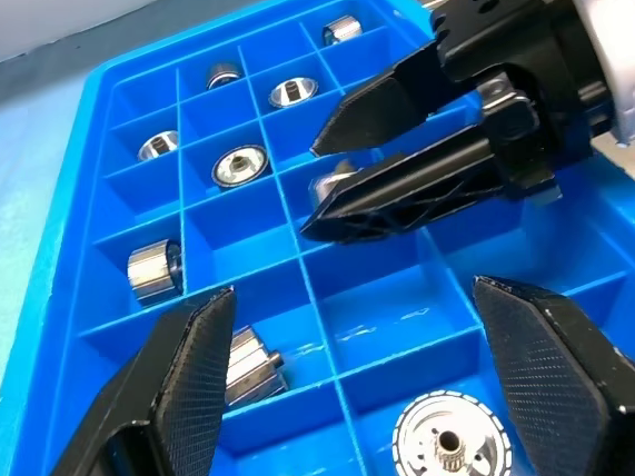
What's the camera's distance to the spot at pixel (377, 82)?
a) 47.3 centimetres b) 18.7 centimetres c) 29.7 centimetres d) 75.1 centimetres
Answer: b) 18.7 centimetres
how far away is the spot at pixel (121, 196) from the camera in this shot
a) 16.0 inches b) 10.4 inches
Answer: b) 10.4 inches
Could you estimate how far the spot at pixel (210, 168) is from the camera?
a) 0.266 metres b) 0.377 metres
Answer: a) 0.266 metres
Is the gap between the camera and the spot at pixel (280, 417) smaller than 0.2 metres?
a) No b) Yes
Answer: b) Yes
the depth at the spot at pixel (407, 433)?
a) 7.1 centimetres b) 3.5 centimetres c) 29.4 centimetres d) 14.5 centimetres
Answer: d) 14.5 centimetres
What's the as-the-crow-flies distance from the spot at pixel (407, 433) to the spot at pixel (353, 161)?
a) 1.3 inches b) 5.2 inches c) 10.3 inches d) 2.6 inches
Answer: b) 5.2 inches
